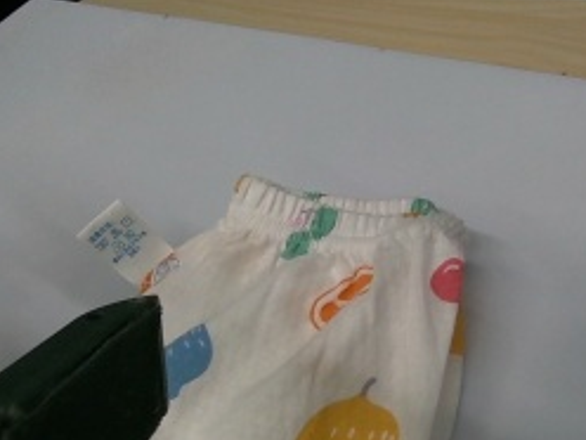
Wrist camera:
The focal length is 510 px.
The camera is 0.155 m above the table.
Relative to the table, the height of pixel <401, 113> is 0.000 m.
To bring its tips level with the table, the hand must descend 0.060 m.
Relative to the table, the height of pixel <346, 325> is 0.018 m.
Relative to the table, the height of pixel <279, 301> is 0.016 m.
